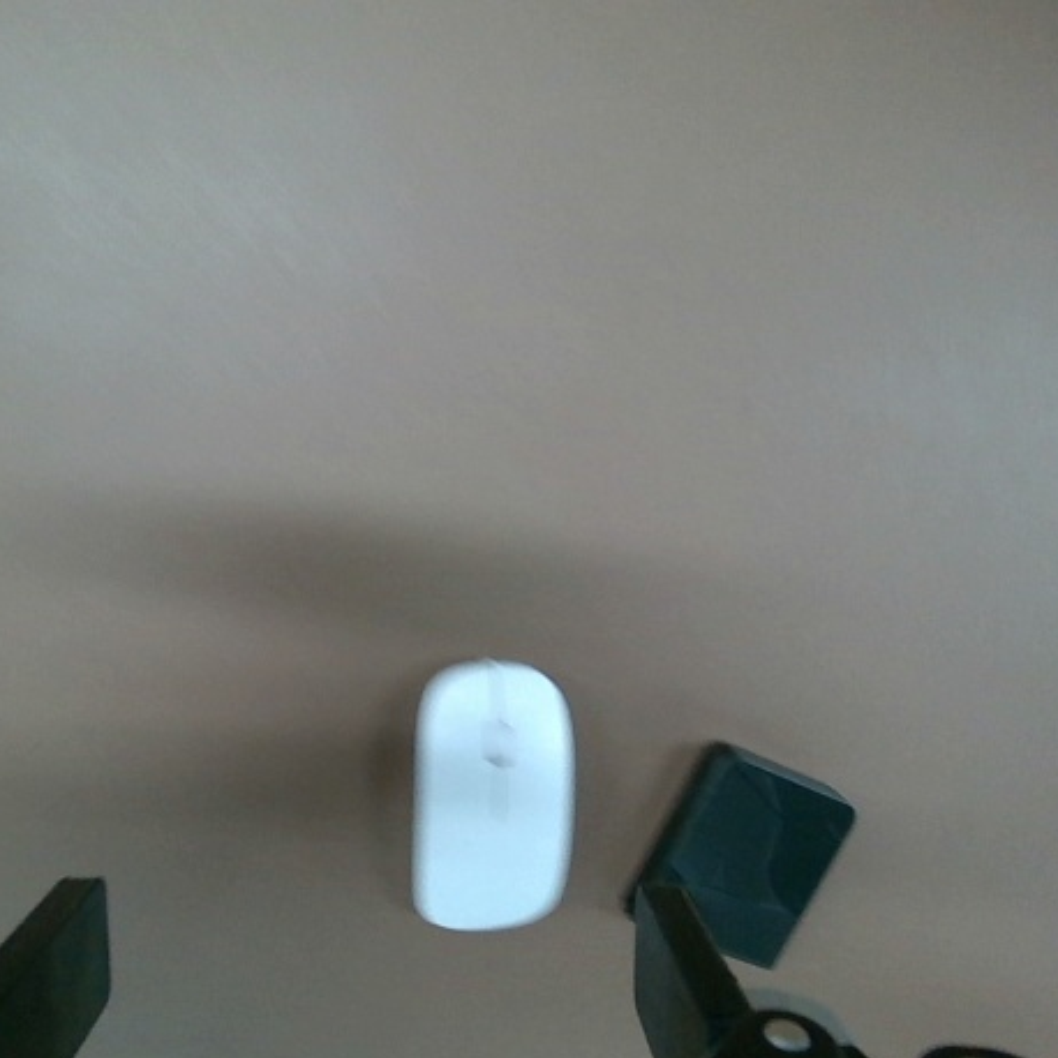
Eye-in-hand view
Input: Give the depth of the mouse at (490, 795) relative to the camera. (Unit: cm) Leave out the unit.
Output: 34.9
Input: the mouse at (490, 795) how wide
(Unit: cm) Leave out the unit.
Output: 6.3
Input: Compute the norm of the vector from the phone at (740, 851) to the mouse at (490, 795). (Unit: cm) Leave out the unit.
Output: 11.7
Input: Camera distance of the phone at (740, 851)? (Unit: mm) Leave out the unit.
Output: 379
